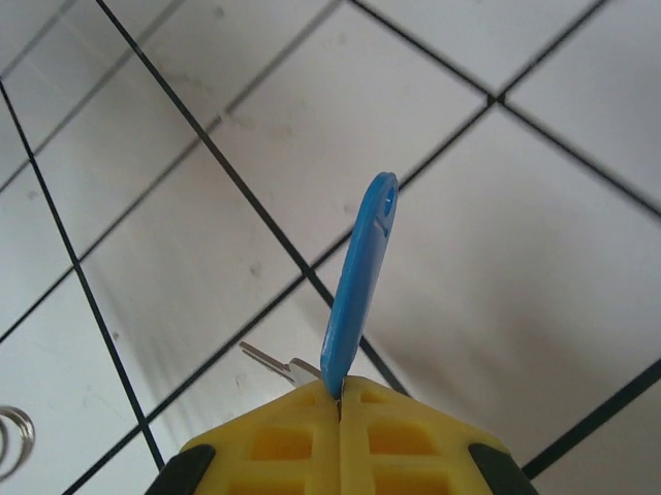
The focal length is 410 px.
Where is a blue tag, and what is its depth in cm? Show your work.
Pixel: (370, 236)
Endpoints: (327, 388), (388, 173)
Apparent size = sqrt((388 - 327)**2 + (388 - 173)**2) = 223 px
Physical size ~ 4.6 cm
Depth = focal length * physical size / apparent size = 410 * 4.6 / 223 = 8.5 cm
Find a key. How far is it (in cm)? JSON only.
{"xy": [300, 371], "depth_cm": 15.7}
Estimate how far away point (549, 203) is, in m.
0.140
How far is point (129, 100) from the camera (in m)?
0.243
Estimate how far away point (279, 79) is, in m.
0.202
